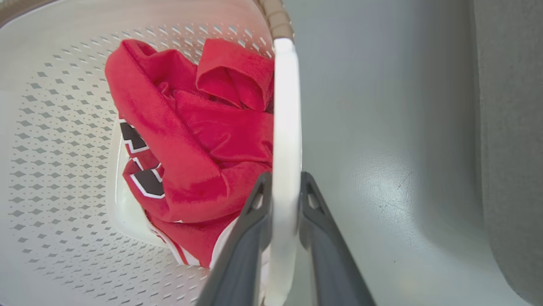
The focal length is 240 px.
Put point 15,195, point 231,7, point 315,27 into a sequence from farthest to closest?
point 315,27 > point 15,195 > point 231,7

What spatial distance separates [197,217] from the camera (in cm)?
16.2

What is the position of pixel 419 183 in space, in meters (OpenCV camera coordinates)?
(0.154, 0.032, 0.241)

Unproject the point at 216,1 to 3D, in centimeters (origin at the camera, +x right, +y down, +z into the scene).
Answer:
(-3.6, -9.8, 15.5)

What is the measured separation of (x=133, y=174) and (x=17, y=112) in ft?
0.473

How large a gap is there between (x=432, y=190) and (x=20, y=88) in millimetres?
406

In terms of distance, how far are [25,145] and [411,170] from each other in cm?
38.6

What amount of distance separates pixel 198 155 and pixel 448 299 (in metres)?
0.272

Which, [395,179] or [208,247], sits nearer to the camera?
[208,247]

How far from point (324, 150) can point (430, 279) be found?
16.9 centimetres

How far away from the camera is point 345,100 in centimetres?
27.4

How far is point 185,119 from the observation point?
0.162 metres

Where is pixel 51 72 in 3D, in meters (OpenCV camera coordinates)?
(-0.208, -0.076, 0.219)

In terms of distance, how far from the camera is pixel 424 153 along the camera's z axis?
9.57 inches

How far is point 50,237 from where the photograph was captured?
0.222 meters

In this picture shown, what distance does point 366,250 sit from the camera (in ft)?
0.814

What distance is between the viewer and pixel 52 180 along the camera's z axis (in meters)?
0.240

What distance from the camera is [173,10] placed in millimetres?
172

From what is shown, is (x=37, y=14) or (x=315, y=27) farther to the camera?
(x=315, y=27)

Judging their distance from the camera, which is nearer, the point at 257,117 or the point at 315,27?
the point at 257,117

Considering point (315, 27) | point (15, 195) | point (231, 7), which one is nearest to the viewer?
point (231, 7)

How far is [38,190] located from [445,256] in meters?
0.412

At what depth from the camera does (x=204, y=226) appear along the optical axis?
17.6cm
